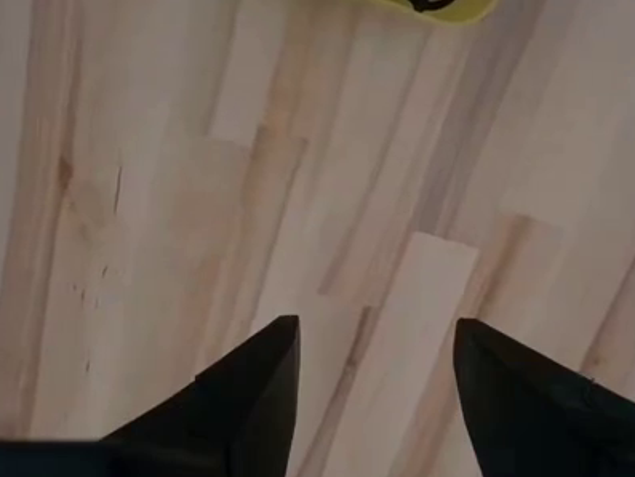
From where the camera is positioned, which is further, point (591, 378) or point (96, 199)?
point (591, 378)

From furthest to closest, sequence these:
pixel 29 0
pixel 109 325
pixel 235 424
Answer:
pixel 109 325 > pixel 29 0 > pixel 235 424

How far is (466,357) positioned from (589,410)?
0.033 meters

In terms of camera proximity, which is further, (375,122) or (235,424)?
(375,122)

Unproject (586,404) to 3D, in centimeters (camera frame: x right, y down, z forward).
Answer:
(3.6, 2.2, 6.6)

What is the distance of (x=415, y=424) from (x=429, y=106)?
0.649 ft

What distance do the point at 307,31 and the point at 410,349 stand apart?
18.8 cm

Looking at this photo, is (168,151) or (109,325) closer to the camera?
(168,151)

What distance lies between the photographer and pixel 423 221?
0.287m

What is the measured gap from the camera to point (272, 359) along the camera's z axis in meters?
0.081

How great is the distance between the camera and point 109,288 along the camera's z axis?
294 mm

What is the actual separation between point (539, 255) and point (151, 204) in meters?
0.220

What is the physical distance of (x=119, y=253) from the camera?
11.32 inches

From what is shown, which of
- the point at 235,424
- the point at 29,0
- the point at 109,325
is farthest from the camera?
the point at 109,325

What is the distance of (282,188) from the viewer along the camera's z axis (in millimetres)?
279

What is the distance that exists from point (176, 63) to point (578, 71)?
0.205m

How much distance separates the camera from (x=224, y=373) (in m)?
0.077

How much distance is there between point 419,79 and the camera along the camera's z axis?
0.264 m

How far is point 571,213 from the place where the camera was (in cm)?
28.8

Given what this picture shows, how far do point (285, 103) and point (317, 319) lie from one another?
0.123 metres

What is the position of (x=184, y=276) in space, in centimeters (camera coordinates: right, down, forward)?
(-7.4, 2.1, 29.2)

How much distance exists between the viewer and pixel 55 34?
0.254 metres

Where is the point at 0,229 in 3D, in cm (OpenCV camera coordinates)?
(-16.9, -0.5, 28.2)
